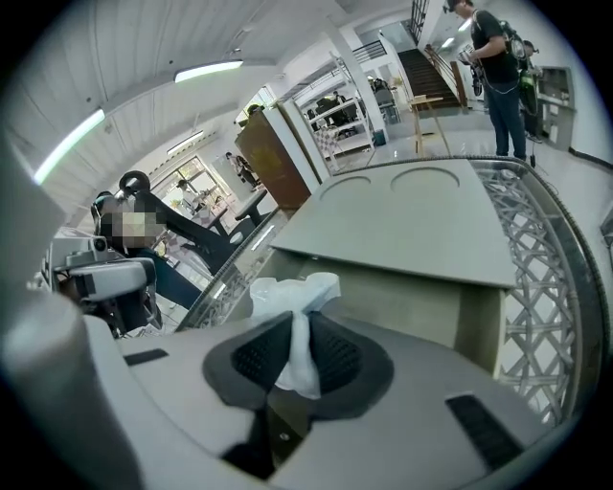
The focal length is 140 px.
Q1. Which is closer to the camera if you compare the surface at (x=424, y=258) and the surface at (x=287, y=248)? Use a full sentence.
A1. For the surface at (x=424, y=258) versus the surface at (x=287, y=248), closer to the camera is the surface at (x=424, y=258).

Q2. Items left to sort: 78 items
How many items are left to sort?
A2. There are 78 items left to sort.

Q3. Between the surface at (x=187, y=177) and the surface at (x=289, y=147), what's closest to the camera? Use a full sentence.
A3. Of the surface at (x=187, y=177) and the surface at (x=289, y=147), the lower depth value goes to the surface at (x=289, y=147).

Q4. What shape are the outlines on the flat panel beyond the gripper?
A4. Rounded, like partial circles

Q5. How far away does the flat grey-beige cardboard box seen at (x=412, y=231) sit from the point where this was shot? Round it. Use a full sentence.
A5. The camera is separated from the flat grey-beige cardboard box seen at (x=412, y=231) by 10cm.

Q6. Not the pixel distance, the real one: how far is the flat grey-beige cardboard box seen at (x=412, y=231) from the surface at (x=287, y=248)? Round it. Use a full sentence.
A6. The distance separating the flat grey-beige cardboard box seen at (x=412, y=231) and the surface at (x=287, y=248) is roughly 13cm.

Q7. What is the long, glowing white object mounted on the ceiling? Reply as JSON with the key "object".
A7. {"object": "ceiling light"}

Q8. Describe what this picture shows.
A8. A fisheye view shows a gripper with black jaws holding a crumpled whitish item over a box on a table, with people and furniture in a bright room behind.

